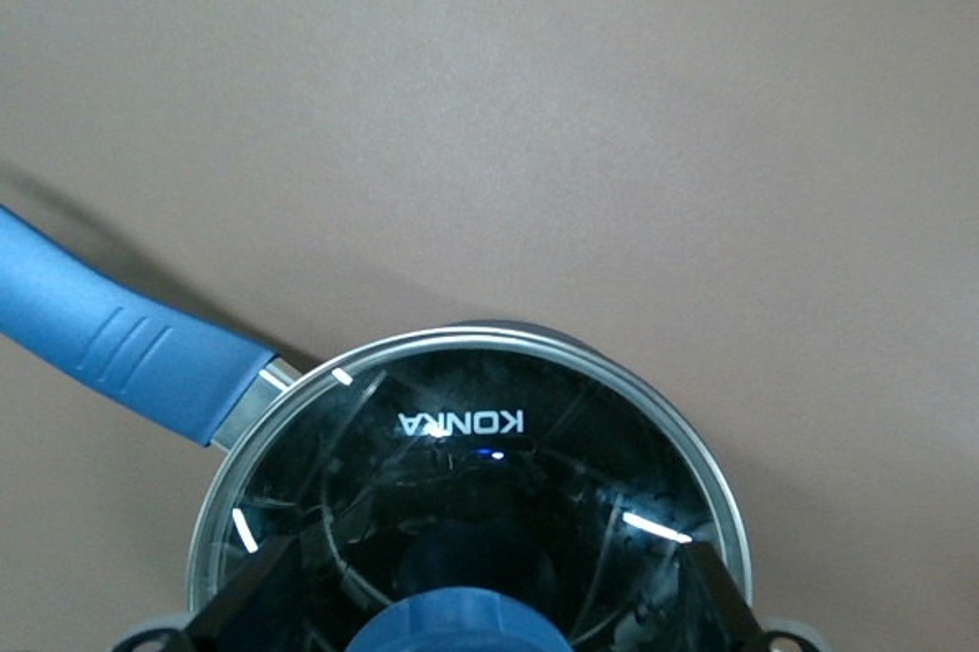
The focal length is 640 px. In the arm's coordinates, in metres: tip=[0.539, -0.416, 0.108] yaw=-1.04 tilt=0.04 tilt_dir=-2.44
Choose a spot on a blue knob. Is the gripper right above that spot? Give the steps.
Blue knob: at (456, 651)
Where the gripper would land: (498, 507)
Gap right in the picture ~ -0.008 m
Gap up in the picture ~ -0.015 m
Picture right, in the arm's axes = (cos(yaw), sin(yaw)) = (cos(-1.04), sin(-1.04)) = (0.506, -0.862)
Picture up, in the arm's axes = (-sin(yaw), cos(yaw)) = (0.862, 0.506)
Move = gap right * picture right + gap up * picture up = -0.008 * (0.506, -0.862) + (-0.015) * (0.862, 0.506) = (-0.017, -0.001) m
Target = tip + move = (0.539, -0.416) + (-0.017, -0.001) = (0.522, -0.417) m
Distance to move = sqrt((-0.017)**2 + (-0.001)**2) = 0.017 m
Lined up (within 0.02 m)? 0.017 < 0.02, so yes
